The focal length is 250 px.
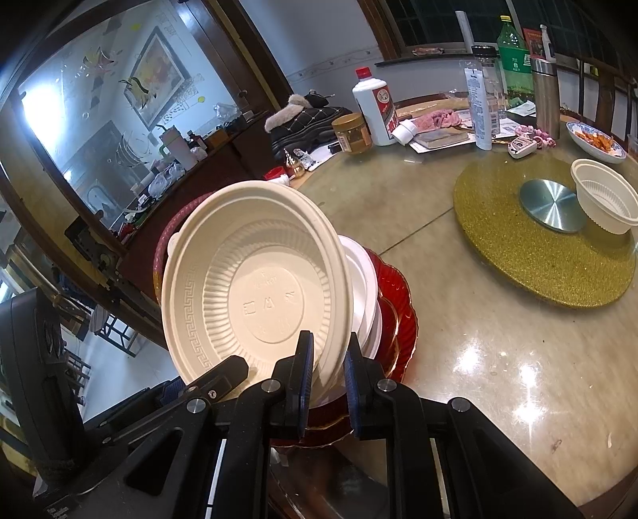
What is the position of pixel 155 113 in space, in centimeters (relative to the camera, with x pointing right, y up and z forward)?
(-90.5, 85.6, 85.6)

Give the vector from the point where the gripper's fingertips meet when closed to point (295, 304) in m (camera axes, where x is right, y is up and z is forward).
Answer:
(-0.021, 0.017, 0.031)

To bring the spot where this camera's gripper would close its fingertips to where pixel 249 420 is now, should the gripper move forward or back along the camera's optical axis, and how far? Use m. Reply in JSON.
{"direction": "back", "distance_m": 0.067}

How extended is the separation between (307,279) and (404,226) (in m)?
0.24

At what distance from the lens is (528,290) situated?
0.20 meters

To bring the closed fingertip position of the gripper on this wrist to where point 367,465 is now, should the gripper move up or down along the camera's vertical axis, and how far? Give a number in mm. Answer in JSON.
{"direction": "down", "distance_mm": 145}

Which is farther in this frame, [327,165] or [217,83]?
[217,83]

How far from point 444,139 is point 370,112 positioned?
0.529 ft

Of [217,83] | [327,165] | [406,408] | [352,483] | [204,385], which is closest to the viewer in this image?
[406,408]

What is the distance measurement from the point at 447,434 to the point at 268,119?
739 mm

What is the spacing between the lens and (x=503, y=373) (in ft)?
0.59

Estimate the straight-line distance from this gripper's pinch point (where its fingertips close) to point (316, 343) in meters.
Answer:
0.02

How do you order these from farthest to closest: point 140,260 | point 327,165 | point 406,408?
point 140,260 > point 327,165 > point 406,408

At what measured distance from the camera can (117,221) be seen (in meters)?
0.88

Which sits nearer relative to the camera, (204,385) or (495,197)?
(204,385)

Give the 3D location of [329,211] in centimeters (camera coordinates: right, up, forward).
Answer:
(0.8, 11.5, 43.8)

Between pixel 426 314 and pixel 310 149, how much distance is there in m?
0.58

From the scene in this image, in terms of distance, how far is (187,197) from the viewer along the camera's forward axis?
102.8cm

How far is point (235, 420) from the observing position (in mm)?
62

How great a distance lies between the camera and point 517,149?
0.29m

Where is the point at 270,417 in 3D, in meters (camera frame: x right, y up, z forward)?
(-0.018, -0.047, 0.069)

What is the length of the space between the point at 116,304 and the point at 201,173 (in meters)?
0.78

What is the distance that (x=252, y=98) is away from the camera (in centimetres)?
127.6

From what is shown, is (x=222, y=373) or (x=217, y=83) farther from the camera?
(x=217, y=83)

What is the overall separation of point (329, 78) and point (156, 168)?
1333mm

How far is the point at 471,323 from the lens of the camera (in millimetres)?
225

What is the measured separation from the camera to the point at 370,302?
0.453 feet
